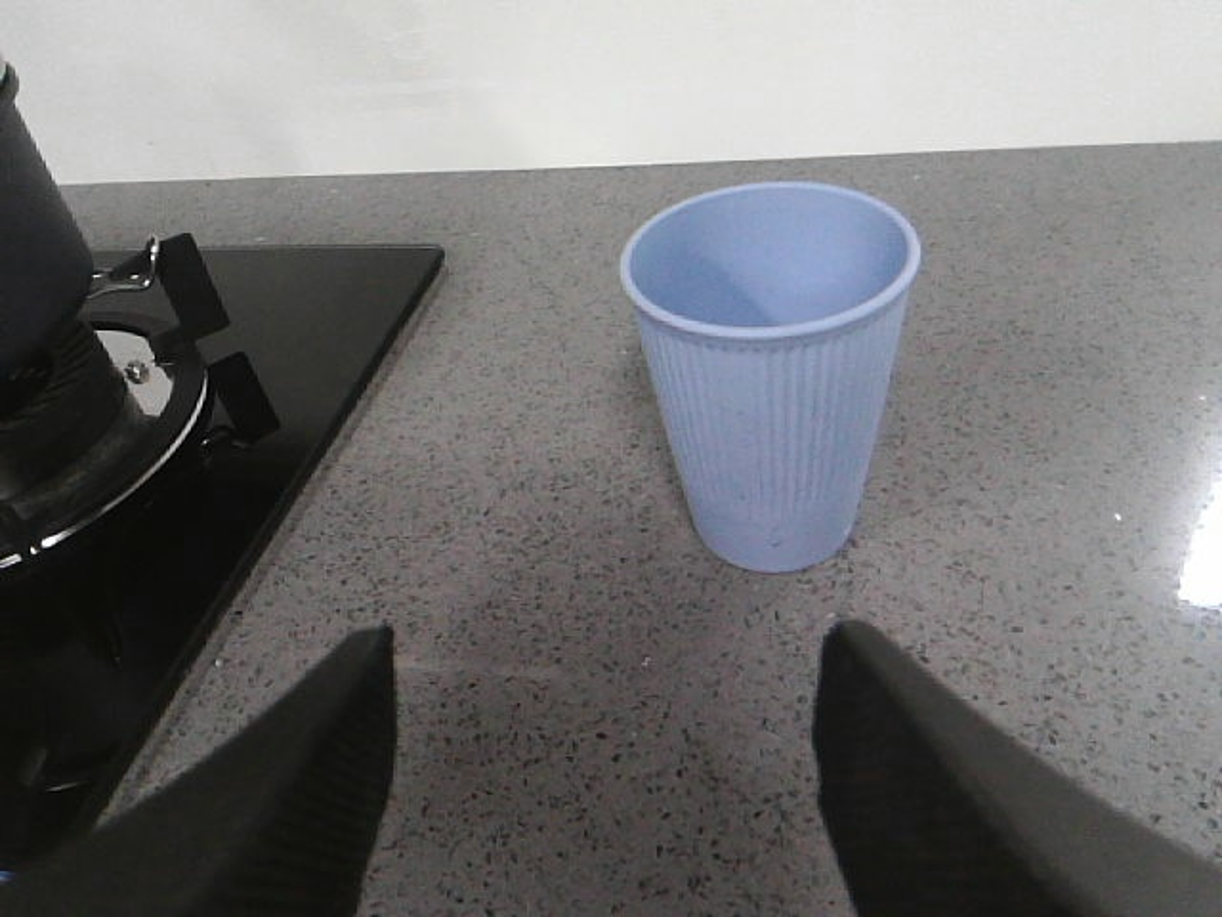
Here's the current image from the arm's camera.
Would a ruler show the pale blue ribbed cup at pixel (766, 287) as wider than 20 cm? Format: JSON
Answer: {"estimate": false}
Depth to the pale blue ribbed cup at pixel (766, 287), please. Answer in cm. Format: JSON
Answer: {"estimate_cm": 30.5}
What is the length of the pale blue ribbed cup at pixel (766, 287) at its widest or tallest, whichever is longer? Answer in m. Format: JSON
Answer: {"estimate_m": 0.118}
